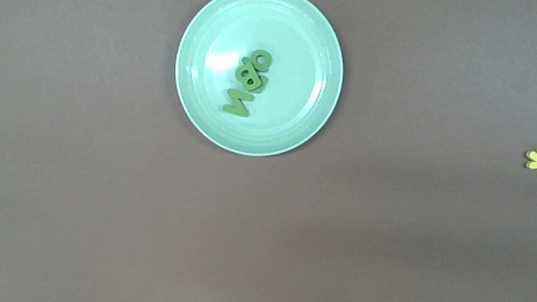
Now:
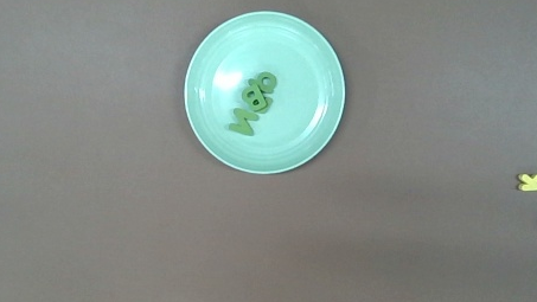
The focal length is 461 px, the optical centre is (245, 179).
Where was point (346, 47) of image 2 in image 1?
[344, 22]
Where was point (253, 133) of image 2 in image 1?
[248, 114]
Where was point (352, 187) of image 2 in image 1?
[352, 168]
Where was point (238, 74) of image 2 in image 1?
[232, 52]
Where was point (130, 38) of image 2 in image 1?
[118, 17]
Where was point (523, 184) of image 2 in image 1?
[531, 161]
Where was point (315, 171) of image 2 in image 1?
[314, 152]
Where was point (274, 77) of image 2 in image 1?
[269, 55]
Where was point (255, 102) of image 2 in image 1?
[249, 81]
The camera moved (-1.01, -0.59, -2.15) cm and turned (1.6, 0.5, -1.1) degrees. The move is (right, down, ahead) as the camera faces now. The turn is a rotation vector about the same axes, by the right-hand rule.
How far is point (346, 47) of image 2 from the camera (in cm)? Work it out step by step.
Match in image 1: (344, 22)
Lens distortion: small
Corrected for the turn = (344, 22) rotated by (-1.6, -0.5, 1.1) degrees = (342, 38)
Shift in y = 38 - 47 = -9 px, too small to triangulate
Estimated depth ~ 58.4 cm
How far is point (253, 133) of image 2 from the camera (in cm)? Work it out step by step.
Match in image 1: (248, 114)
Lens distortion: small
Corrected for the turn = (248, 114) rotated by (-1.6, -0.5, 1.1) degrees = (245, 127)
Shift in x = 245 - 253 = -8 px, too small to triangulate
Estimated depth ~ 59.8 cm
